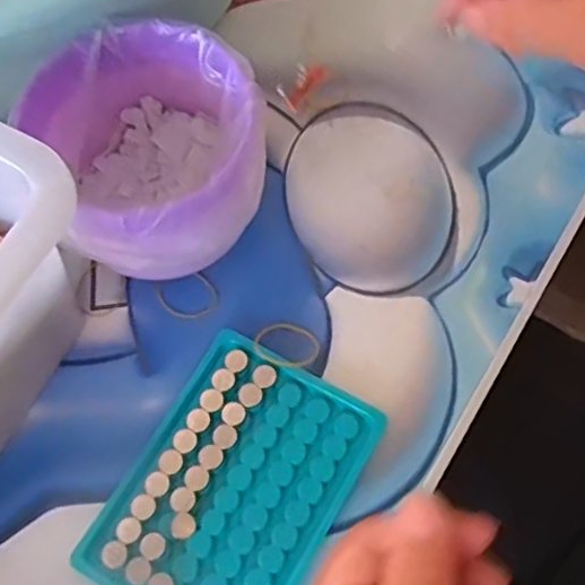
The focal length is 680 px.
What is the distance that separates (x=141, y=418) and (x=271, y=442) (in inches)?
2.67

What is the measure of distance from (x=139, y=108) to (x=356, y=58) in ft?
0.476

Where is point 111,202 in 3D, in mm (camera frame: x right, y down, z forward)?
(-96, -47, 359)

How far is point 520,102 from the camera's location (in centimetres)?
40.9

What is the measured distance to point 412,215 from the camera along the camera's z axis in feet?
1.241

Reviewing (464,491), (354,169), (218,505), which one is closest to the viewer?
(218,505)

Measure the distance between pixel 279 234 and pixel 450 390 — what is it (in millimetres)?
123

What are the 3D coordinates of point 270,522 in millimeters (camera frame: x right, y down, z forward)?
(-10, 105, 308)

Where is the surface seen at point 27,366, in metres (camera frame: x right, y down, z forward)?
(-0.124, 0.035, 0.317)

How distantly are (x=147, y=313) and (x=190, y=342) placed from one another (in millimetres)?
30

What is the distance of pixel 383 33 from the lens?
44.0cm

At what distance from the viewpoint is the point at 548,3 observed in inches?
11.05

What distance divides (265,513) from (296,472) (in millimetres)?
23

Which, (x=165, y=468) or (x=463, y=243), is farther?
(x=463, y=243)

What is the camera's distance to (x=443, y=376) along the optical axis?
1.110 feet

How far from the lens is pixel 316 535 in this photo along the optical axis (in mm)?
305

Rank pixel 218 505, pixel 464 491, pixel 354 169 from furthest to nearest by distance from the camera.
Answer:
pixel 354 169 → pixel 464 491 → pixel 218 505

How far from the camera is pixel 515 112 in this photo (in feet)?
1.340

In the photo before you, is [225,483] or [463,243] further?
[463,243]

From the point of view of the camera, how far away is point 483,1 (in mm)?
296

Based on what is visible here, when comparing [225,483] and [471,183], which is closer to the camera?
[225,483]

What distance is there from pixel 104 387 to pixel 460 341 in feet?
0.601

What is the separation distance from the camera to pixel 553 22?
0.282 m
